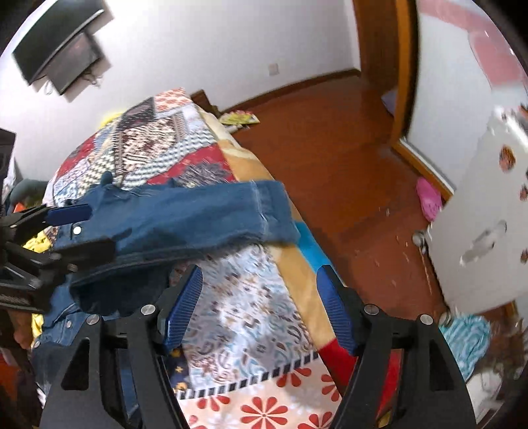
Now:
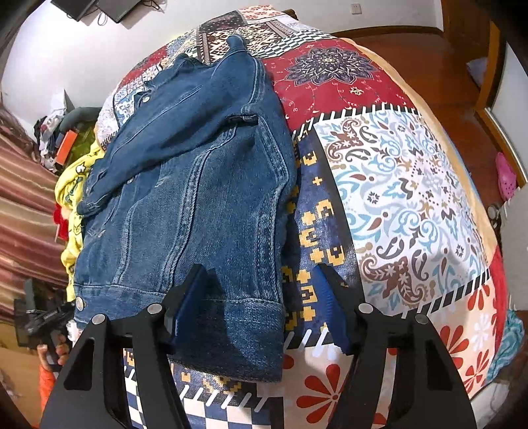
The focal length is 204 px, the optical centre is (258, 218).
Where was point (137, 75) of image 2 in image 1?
[71, 166]
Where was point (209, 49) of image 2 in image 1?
[122, 153]
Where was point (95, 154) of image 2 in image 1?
[42, 242]
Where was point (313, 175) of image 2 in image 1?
hidden
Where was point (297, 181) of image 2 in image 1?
hidden
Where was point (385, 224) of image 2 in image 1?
[200, 335]
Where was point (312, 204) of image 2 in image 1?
hidden
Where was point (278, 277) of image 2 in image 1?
hidden
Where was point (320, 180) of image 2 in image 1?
hidden
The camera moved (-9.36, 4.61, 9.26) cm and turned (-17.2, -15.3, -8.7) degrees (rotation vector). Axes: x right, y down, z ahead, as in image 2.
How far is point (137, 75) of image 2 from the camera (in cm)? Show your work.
Match in image 1: (71, 166)
Lens distortion: too large to triangulate
Estimated depth ≈ 49.8 cm
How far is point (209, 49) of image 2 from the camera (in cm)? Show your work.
Match in image 1: (122, 153)
Lens distortion: too large to triangulate
Estimated depth ≈ 36.8 cm
